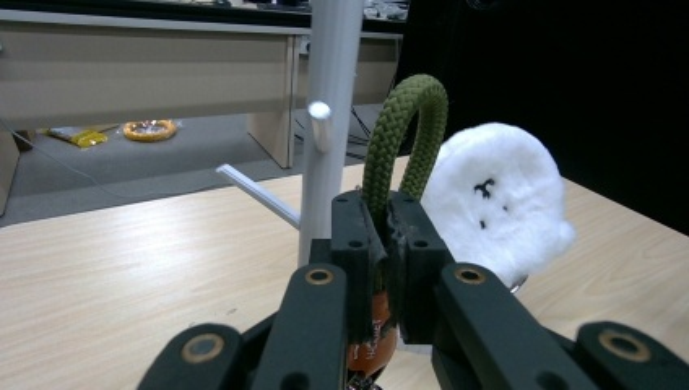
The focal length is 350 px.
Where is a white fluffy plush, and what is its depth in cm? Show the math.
Location: (494, 195)
Edge pixels: (458, 134), (539, 269)
Size in the image = √((539 − 458)² + (269 − 134)²) = 157 px
Physical size ≈ 12.8 cm
Depth = focal length × physical size / size in the image = 350 × 12.8 / 157 = 28.5 cm
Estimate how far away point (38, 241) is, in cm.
35.1
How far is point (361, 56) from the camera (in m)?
1.764
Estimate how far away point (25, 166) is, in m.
1.640
